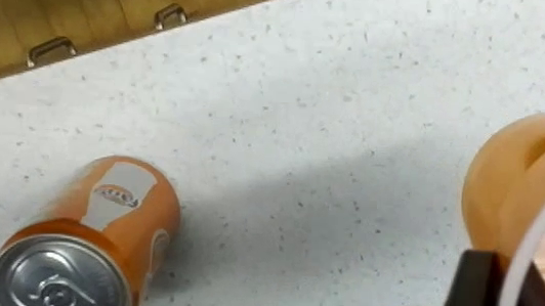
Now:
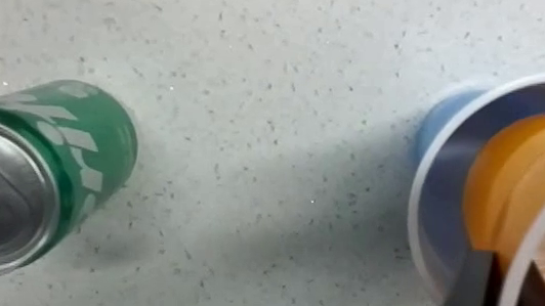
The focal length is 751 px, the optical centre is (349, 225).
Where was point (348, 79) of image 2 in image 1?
out of view
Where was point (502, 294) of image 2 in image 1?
on the gripper
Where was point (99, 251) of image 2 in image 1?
out of view
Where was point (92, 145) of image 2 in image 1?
out of view
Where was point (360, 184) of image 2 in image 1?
out of view
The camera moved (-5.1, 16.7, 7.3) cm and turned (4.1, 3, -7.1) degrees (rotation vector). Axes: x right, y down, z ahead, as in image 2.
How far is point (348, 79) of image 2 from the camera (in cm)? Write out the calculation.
Match in image 1: out of view, so can't triangulate
Estimated depth ≈ 34.8 cm
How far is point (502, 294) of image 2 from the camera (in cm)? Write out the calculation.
Match in image 1: it moves with the camera, so can't triangulate
Estimated depth ≈ 14.6 cm
